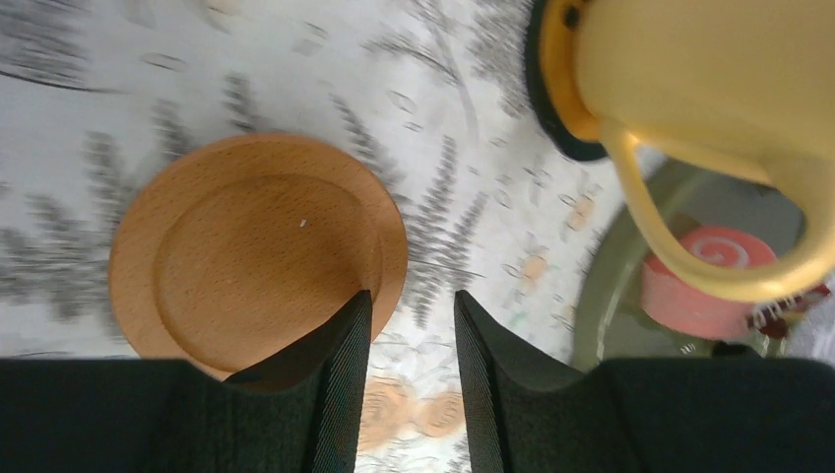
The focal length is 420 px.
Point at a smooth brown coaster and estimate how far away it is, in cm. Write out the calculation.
Pixel: (262, 232)
Edge pixels: (110, 290), (398, 211)
Size in the image = √((398 − 110)² + (290 − 211)²) = 299 px
Actual size ≈ 8.7 cm
Distance = focal length × actual size ÷ size in the image = 420 × 8.7 ÷ 299 = 12.2 cm
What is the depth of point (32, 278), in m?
0.11
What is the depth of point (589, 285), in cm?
21.4
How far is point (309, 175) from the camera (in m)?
0.13
